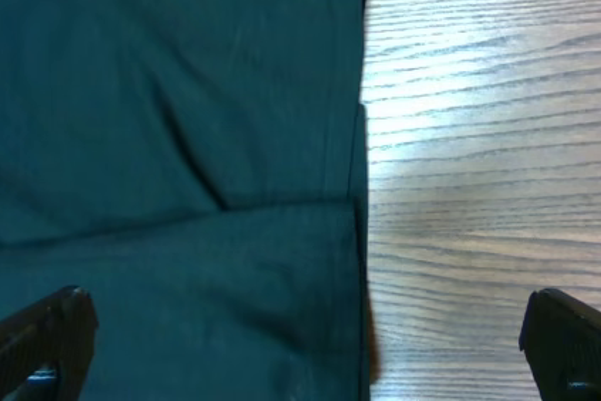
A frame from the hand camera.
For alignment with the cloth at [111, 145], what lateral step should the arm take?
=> left: 0.147 m
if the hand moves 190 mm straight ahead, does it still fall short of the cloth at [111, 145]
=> yep
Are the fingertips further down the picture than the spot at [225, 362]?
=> nope
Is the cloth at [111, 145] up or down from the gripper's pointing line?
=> down
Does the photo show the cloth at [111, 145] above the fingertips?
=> yep
